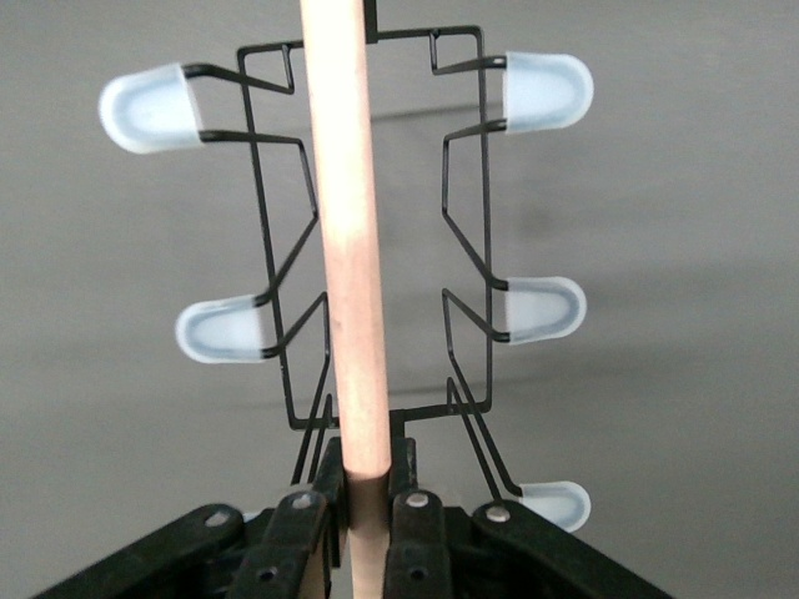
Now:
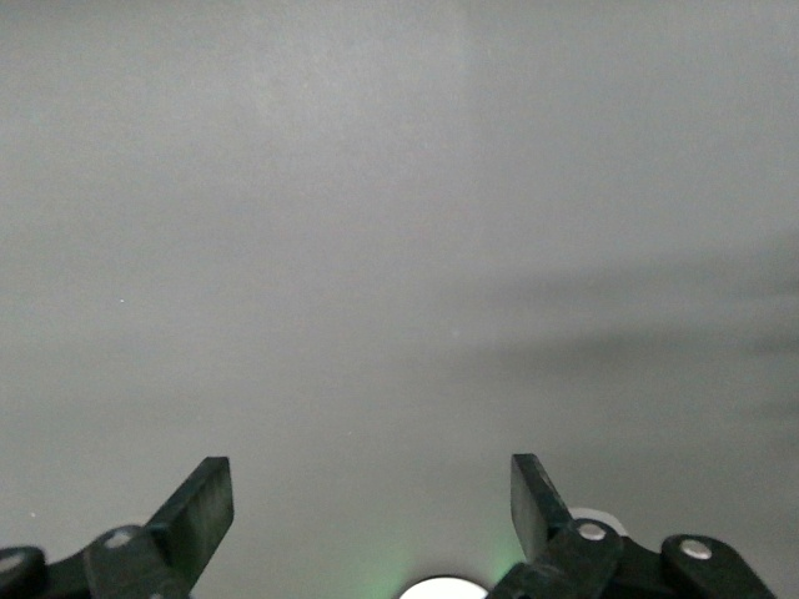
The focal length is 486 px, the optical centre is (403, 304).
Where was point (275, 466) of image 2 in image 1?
hidden
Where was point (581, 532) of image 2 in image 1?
on the gripper
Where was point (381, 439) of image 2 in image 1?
hidden
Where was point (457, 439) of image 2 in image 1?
hidden
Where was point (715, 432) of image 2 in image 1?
[645, 525]
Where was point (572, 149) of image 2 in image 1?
[469, 189]
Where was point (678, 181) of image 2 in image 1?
[595, 232]
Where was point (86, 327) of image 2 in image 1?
out of view
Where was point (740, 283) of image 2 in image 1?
[670, 353]
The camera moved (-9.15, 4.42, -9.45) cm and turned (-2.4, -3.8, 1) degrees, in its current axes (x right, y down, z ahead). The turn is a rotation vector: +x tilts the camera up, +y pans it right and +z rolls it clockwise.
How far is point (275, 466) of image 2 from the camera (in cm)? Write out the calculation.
Match in image 1: hidden, so can't triangulate
Depth by eye ≈ 63.0 cm
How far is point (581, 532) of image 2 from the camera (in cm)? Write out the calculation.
Match in image 1: it moves with the camera, so can't triangulate
Depth by eye ≈ 10.5 cm
